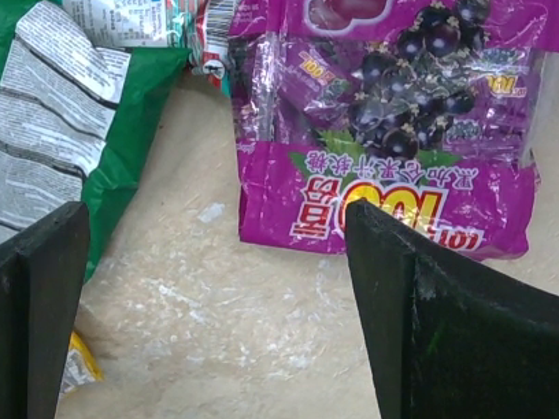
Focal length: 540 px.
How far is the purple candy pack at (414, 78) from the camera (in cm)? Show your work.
Physical size ≈ 13.4 cm
Opposite edges: (231, 46), (537, 101)
Size in pixels = √((537 - 231)² + (101 - 46)²) = 311 px
Depth = focal length × physical size / size in pixels = 540 × 13.4 / 311 = 23.3 cm
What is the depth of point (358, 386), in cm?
30.3
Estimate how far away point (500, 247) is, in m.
0.23
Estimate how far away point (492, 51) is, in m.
0.23
